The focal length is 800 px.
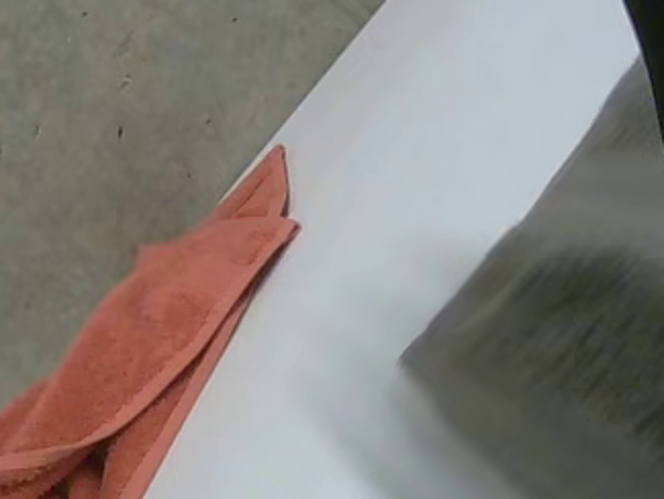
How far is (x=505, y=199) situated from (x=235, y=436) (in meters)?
0.158

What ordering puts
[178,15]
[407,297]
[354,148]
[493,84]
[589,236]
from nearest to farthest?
[589,236] → [407,297] → [493,84] → [354,148] → [178,15]

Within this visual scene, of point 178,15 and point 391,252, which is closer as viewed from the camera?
point 391,252

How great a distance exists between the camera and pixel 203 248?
504 mm

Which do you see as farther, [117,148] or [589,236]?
[117,148]

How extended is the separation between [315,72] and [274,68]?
36 millimetres

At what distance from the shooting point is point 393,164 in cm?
43.0

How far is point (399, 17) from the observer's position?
0.608m

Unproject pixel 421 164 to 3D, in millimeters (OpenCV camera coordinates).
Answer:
(44, -43, 404)

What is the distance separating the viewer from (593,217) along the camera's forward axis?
281 mm

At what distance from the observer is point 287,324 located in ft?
1.319

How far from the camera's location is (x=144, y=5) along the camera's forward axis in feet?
2.013

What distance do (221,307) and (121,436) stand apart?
8.4cm

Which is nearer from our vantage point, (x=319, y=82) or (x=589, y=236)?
(x=589, y=236)

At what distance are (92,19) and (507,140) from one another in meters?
0.385

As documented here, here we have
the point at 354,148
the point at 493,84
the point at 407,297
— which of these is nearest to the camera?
the point at 407,297

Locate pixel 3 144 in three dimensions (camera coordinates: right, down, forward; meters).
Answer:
(-0.258, -0.082, 0.603)

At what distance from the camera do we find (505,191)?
0.331 m

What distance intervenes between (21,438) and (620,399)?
299 mm

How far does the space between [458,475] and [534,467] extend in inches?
1.07

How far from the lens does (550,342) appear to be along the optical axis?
0.261 m

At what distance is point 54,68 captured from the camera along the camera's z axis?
0.602 m

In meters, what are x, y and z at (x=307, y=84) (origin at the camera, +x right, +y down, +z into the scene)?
(-0.021, -0.140, 0.672)
